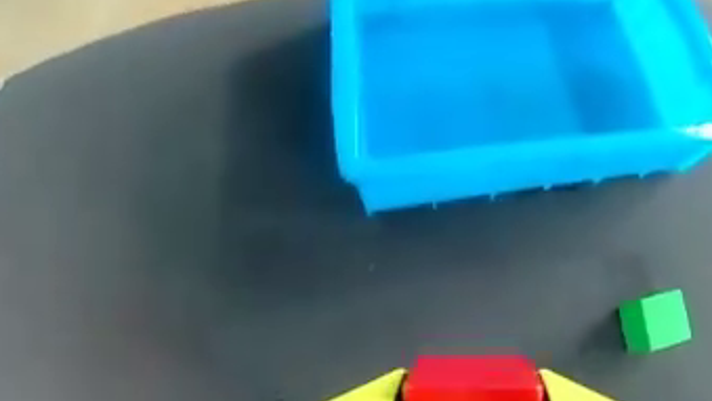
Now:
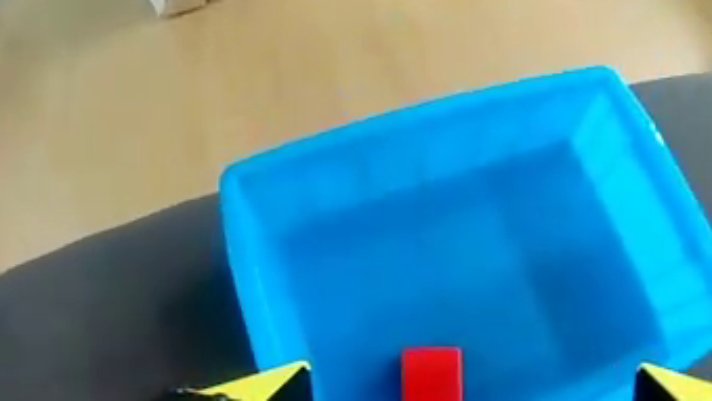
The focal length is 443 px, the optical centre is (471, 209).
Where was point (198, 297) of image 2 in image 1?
[274, 59]
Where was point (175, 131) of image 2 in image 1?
hidden
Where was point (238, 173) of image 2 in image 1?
out of view
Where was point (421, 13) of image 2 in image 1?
out of view
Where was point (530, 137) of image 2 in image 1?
out of view
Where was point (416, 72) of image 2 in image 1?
hidden
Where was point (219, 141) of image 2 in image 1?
hidden
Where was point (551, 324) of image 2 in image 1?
[580, 126]
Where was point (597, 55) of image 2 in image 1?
hidden
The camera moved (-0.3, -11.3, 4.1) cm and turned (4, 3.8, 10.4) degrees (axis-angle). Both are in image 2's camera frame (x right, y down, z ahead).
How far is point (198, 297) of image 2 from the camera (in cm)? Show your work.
Match in image 1: (274, 59)
Lens distortion: too large to triangulate
Depth ≈ 23.4 cm
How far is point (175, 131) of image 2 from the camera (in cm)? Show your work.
Match in image 1: hidden, so can't triangulate
Depth ≈ 102.7 cm
